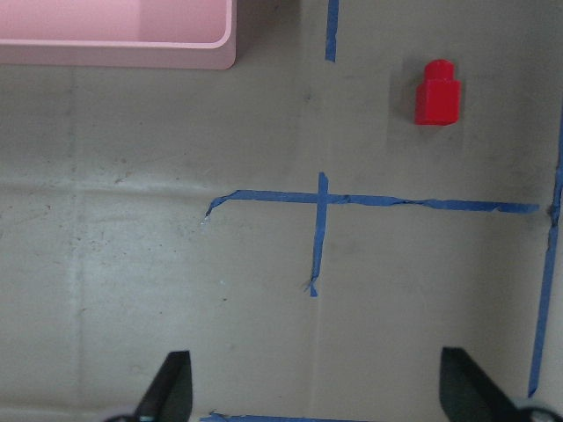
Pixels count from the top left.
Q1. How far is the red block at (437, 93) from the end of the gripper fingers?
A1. That's about 298 millimetres.

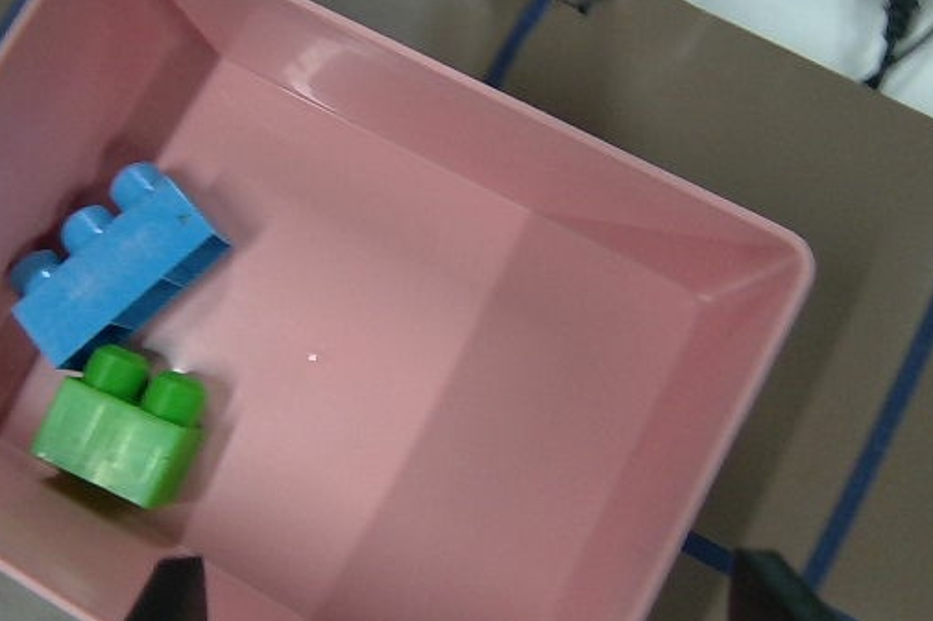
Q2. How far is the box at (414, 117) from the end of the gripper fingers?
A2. That's about 257 millimetres.

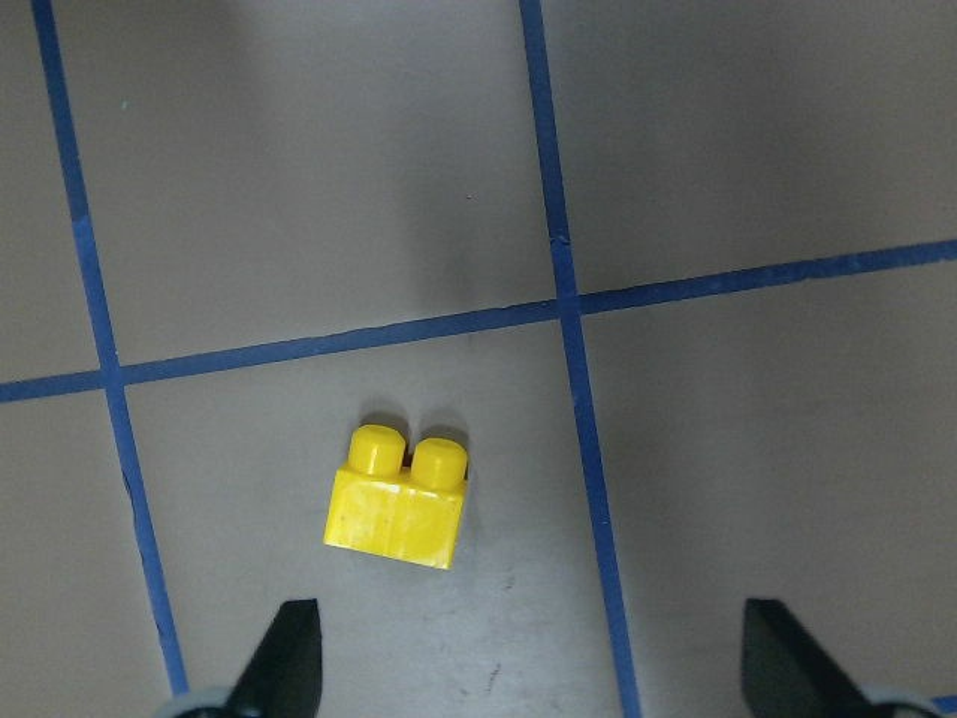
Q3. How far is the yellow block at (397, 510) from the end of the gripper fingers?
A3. That's about 179 millimetres.

